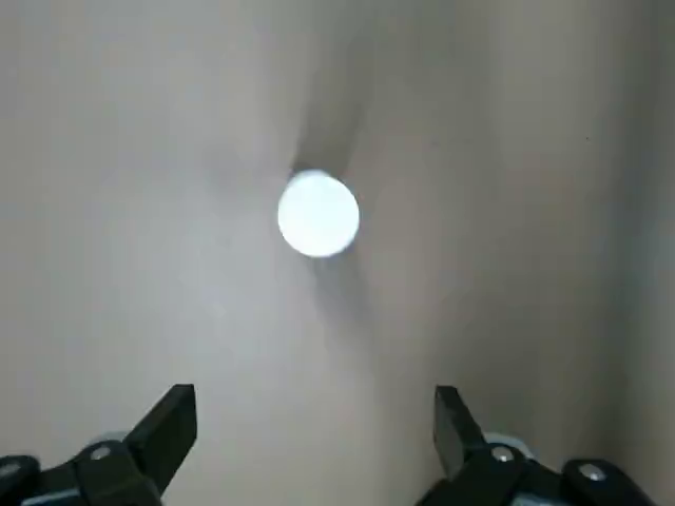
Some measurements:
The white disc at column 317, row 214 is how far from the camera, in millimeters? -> 302 mm
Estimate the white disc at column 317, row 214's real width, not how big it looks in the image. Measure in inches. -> 2.5 in
